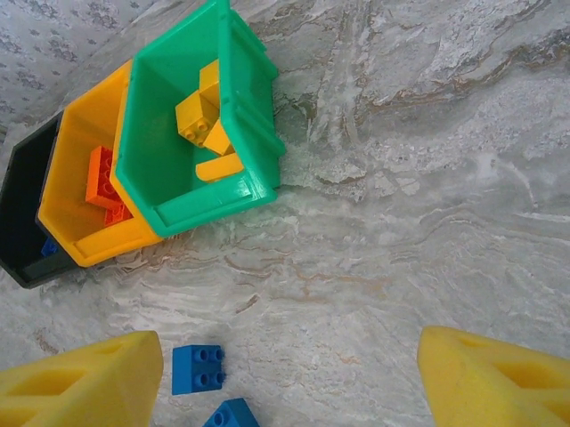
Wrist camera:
Gripper needs to go left or right to reach the blue brick?
Hmm, left.

Is the fingertip distance to the green bin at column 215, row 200 shorter than 0.12 m? True or false?
false

Tell me whether the jaws would still fall short of the blue brick once pushed 0.2 m along their axis. True or false?
false

The blue brick: does the gripper go up or down in its camera picture to point straight at it?
Down, in its own frame.

